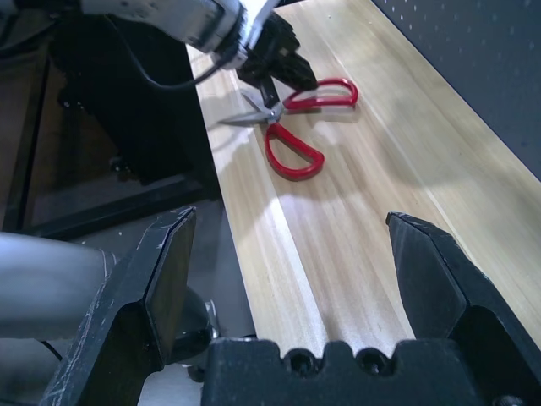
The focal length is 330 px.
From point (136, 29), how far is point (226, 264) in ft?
2.09

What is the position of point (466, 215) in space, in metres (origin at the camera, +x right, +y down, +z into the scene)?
(0.183, 0.011, 0.304)

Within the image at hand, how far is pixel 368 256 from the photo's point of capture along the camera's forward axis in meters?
0.29

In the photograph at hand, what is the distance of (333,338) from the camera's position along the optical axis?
0.854ft

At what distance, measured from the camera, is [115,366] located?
0.234ft

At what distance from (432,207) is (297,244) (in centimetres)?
13.2

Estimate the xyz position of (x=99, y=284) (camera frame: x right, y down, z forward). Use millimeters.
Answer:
(-179, 87, 359)

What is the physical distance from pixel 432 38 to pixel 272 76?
0.684 ft

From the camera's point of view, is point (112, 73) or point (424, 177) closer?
point (424, 177)

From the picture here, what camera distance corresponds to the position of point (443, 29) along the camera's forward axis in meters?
0.38

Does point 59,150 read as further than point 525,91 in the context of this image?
Yes

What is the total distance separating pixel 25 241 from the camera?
0.33m

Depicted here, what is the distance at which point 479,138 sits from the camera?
35.1cm

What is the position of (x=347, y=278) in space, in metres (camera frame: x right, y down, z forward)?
(0.070, 0.064, 0.285)

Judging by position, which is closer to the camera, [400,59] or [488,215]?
[488,215]

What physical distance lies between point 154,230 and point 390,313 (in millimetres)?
227

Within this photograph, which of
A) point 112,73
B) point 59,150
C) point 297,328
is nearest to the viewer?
point 297,328

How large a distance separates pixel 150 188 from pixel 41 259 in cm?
85.4

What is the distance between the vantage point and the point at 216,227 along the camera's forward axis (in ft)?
3.46

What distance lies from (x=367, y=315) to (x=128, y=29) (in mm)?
617

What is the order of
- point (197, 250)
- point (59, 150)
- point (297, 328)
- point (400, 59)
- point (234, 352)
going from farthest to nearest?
point (59, 150) > point (197, 250) > point (400, 59) > point (297, 328) > point (234, 352)

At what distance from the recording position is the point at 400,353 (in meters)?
0.06

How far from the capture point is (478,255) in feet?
0.92
